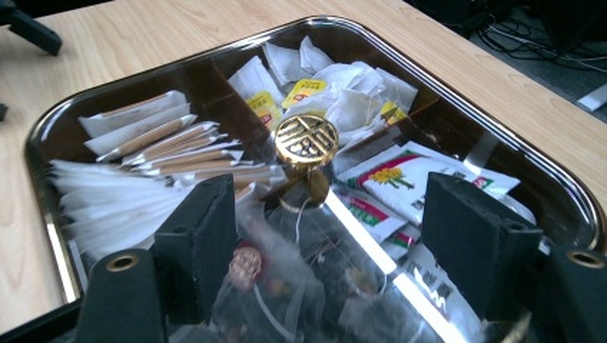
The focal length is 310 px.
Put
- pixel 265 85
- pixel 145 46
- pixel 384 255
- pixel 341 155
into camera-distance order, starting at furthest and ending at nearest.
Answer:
pixel 145 46 → pixel 265 85 → pixel 341 155 → pixel 384 255

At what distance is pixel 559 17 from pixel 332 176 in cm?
176.9

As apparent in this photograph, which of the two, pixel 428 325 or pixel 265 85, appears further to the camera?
pixel 265 85

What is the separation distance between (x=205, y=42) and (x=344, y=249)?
0.956 ft

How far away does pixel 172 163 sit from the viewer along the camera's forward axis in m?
0.193

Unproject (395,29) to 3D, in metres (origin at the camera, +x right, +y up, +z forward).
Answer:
(0.114, 0.175, 0.380)

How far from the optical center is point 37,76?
297 millimetres

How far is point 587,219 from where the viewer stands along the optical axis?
0.169 m

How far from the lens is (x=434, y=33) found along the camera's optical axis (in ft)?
1.243

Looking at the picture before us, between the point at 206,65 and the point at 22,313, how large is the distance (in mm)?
195

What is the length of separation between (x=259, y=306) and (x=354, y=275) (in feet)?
0.152

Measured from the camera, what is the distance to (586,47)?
152.0 cm

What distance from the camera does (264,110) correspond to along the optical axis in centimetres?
23.5

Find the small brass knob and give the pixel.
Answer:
(307, 140)

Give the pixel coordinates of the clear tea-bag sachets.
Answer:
(308, 277)

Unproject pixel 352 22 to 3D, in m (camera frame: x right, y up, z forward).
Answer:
(0.043, 0.130, 0.269)

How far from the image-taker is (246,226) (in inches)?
6.28

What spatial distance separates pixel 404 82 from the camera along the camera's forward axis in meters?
0.246

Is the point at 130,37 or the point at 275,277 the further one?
the point at 130,37
